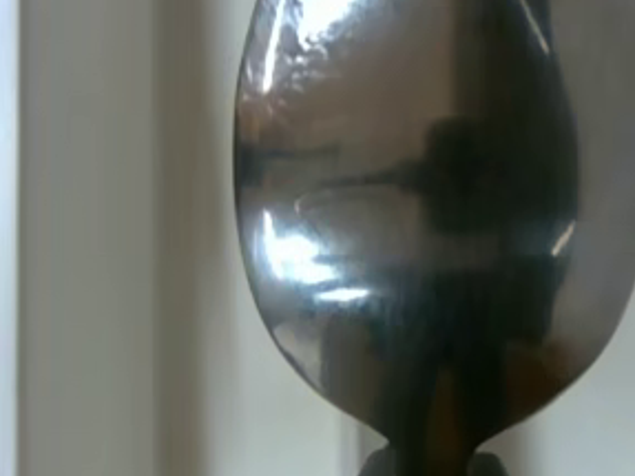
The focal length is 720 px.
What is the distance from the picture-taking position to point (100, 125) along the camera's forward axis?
0.801ft

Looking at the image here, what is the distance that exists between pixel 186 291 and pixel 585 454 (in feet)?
0.45

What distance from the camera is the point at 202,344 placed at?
9.59 inches

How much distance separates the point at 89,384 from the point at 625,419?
0.16m

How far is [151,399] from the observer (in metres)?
0.25

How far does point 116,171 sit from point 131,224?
0.02m

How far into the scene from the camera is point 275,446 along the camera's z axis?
23.0 centimetres

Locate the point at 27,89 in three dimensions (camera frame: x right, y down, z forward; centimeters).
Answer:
(-8.2, -4.3, 22.0)

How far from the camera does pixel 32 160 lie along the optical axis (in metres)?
0.22

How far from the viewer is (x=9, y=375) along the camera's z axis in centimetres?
21.4

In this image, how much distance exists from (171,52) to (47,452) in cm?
13.3

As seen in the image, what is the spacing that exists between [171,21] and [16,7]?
0.171ft

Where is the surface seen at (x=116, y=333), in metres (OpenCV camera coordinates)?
(-0.063, 0.031, 0.244)

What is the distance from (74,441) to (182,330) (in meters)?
0.04

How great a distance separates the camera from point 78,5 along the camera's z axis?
0.780 ft

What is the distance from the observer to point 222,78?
0.806 feet

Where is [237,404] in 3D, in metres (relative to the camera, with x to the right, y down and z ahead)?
(-0.024, 0.053, 0.237)

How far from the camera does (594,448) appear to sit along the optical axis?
0.615 ft
